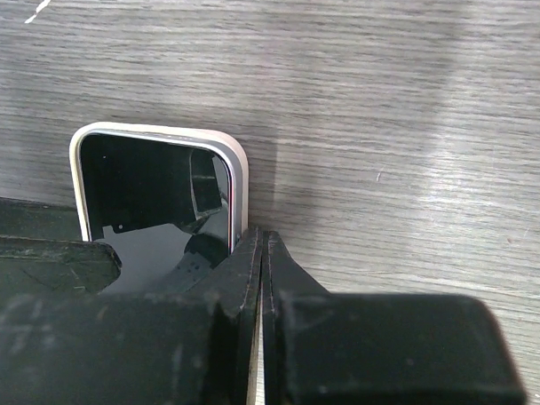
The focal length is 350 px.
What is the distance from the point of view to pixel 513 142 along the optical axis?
12.1 cm

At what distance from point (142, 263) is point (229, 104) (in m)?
0.08

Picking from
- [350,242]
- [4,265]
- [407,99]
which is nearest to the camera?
[4,265]

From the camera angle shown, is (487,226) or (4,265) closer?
(4,265)

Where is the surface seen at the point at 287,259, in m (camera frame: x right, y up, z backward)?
(0.005, -0.018, -0.107)

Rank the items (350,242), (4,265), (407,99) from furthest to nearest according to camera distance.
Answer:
1. (350,242)
2. (407,99)
3. (4,265)

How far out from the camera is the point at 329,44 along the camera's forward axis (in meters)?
0.12

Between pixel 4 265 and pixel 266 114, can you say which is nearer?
pixel 4 265

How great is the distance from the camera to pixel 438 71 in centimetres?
11.7

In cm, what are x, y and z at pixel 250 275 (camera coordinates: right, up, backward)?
(-0.5, -2.0, -9.3)

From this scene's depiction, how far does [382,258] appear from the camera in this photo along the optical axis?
14.5cm

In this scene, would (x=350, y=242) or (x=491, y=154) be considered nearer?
(x=491, y=154)

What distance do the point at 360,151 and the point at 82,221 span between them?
0.397ft

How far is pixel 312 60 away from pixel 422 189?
0.06 metres

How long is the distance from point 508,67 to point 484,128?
2.0cm

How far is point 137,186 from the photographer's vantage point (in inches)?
5.55

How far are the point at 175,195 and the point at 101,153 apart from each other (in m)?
0.03

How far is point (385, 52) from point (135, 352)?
0.395ft

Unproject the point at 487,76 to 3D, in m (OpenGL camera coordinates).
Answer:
(0.073, 0.042, -0.115)

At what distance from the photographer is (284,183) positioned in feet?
0.46

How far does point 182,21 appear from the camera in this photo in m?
0.13

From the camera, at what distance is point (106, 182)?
0.467 ft

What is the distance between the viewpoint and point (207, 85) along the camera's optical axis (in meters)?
0.13
